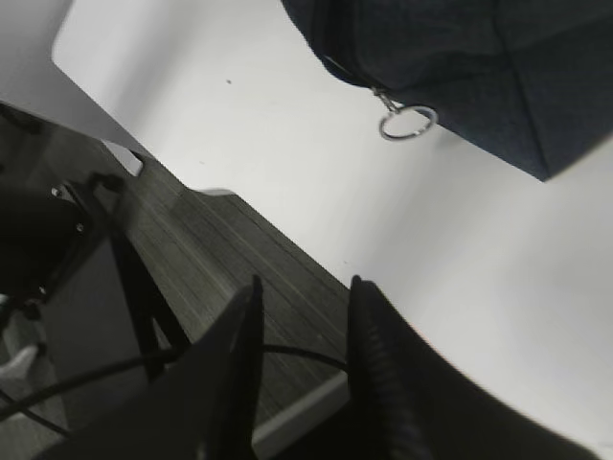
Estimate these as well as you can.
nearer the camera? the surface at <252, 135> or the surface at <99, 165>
surface at <252, 135>
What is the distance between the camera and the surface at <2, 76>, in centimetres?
69.1
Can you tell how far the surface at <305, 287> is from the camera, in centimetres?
131.5
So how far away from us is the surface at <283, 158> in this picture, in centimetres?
37.5
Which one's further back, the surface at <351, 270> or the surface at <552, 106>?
surface at <351, 270>
